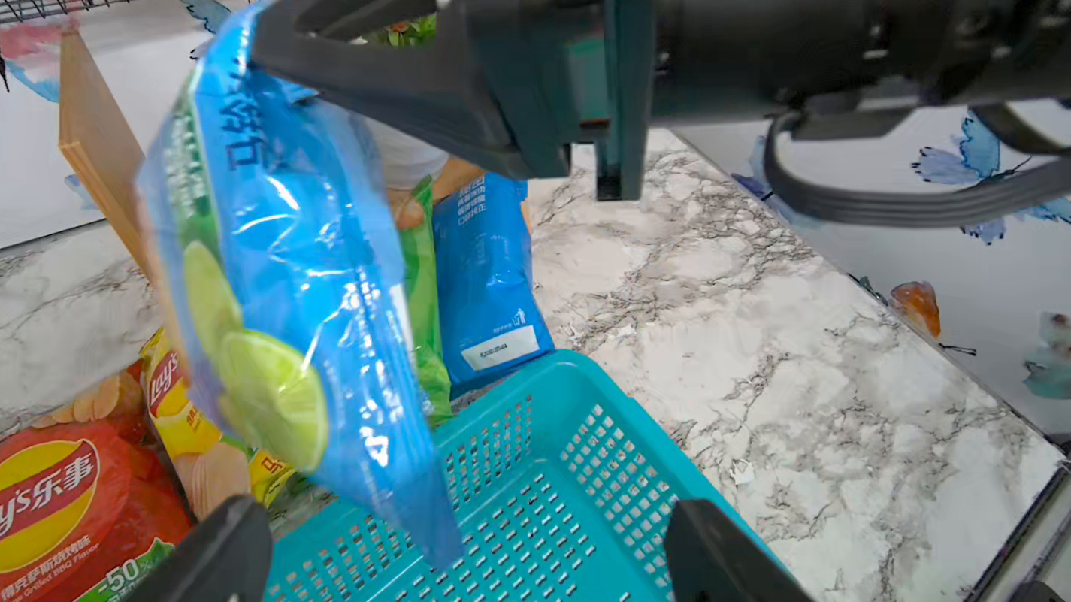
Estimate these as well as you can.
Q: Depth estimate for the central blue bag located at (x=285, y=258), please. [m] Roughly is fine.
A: ~0.13m
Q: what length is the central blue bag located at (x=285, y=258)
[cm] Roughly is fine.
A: ~12cm
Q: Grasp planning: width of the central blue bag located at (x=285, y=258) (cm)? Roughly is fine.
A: ~7cm
